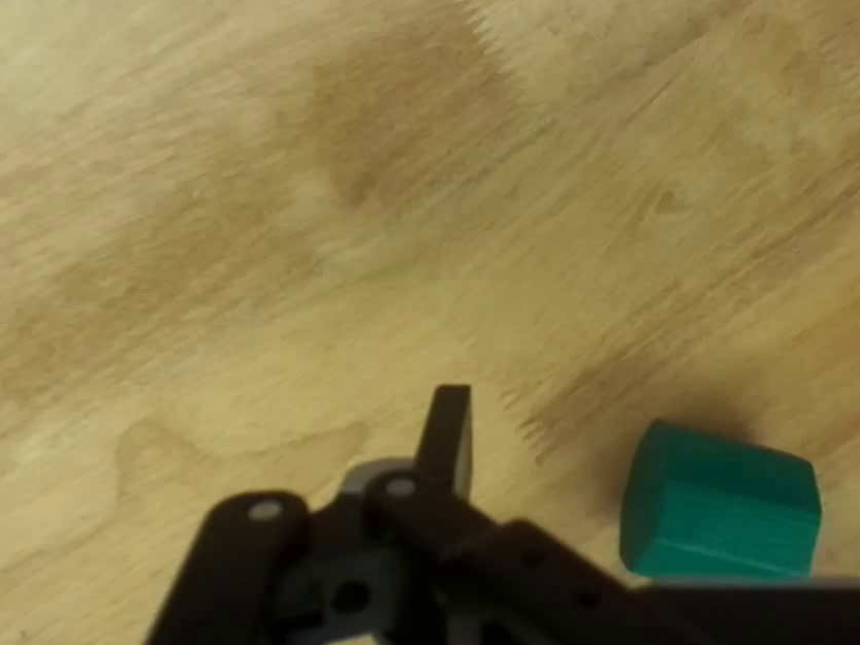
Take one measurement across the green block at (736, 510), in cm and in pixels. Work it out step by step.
Real size ~ 5.0 cm
Endpoints: (623, 496), (820, 522)
Apparent size = sqrt((820 - 623)**2 + (522 - 496)**2) = 199 px
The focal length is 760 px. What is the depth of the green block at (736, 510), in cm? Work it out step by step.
Depth = focal length * real size / apparent size = 760 * 5.0 / 199 = 19.1 cm
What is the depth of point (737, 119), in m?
0.213
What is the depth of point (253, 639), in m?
0.084
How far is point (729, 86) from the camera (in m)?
0.213
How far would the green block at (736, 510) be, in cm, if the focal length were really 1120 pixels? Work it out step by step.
Depth = focal length * real size / apparent size = 1120 * 5.0 / 199 = 28.1 cm
